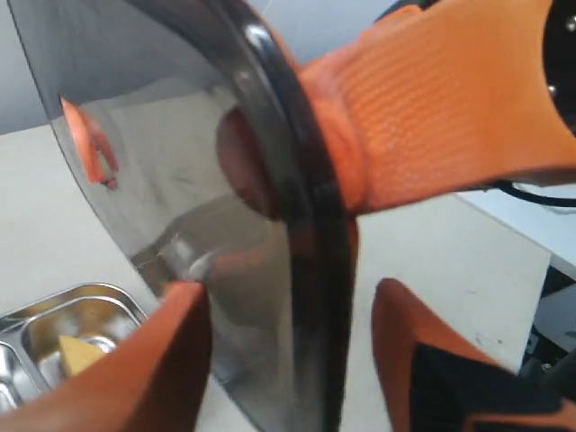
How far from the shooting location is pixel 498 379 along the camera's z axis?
0.237ft

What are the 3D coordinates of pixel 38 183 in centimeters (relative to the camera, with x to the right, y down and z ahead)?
(-31.5, -1.6, 56.6)

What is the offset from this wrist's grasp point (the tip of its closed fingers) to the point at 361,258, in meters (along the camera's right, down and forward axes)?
(0.104, 0.059, 0.513)

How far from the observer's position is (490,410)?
2.46 inches

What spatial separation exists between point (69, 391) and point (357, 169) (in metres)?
0.06

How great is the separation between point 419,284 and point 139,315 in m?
0.39

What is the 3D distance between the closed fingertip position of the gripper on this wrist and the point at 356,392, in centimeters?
38.5

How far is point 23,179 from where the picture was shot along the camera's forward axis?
564 mm

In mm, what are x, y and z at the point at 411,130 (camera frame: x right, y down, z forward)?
(20, -10, 71)

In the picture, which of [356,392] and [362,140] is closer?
[362,140]

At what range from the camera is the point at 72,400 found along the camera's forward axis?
6.6 cm

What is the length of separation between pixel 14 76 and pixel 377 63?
70.3cm

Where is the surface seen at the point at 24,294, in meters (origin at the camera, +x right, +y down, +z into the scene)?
(-0.256, 0.097, 0.438)

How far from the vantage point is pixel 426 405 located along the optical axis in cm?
8.1

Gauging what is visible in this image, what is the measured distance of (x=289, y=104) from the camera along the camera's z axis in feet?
0.22

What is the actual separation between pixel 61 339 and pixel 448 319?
0.45 metres

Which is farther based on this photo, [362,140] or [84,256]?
[84,256]

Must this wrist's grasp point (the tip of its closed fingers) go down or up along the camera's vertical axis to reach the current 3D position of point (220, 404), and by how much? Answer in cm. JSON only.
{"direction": "down", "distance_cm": 15.9}

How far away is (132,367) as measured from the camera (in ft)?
0.25

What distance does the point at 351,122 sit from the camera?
70 mm

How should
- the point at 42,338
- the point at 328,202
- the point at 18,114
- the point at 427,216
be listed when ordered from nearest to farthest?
the point at 328,202 < the point at 42,338 < the point at 18,114 < the point at 427,216

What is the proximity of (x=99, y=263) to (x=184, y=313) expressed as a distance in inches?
17.44

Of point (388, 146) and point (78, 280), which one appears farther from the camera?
point (78, 280)

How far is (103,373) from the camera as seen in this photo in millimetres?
75

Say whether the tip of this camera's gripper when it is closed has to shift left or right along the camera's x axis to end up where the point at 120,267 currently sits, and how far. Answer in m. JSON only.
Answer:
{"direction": "left", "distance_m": 0.188}

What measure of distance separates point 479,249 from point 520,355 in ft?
0.68

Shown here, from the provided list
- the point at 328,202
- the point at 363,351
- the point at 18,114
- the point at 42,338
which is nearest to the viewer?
the point at 328,202
